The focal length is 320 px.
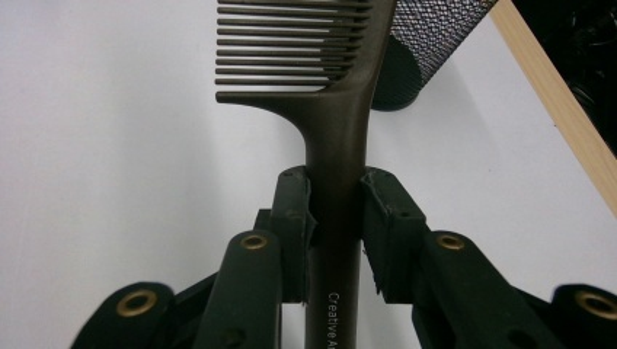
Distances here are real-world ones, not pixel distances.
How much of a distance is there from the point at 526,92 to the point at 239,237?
1.056 ft

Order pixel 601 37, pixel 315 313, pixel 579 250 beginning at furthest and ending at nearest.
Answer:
pixel 601 37 > pixel 579 250 > pixel 315 313

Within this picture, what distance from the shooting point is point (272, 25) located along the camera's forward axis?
85mm

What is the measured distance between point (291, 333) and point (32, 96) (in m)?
0.179

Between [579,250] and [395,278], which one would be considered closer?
[395,278]

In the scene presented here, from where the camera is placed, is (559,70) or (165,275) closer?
(165,275)

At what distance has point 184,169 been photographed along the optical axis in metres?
0.169

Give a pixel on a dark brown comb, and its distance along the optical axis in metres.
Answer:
[335,131], 0.089 metres

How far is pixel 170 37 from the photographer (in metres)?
0.207

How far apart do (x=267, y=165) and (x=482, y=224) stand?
0.145 metres

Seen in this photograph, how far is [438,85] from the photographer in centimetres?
26.0

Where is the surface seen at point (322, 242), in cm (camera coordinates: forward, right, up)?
(9.4, 0.4, -2.0)

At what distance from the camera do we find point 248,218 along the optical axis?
0.166 metres

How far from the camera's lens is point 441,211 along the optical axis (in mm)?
203

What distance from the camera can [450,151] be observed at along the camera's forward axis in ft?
0.750

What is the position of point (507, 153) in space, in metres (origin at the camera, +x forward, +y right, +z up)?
(0.245, 0.155, 0.016)

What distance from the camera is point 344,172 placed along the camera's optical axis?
91 mm

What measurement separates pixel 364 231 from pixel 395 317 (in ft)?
0.315
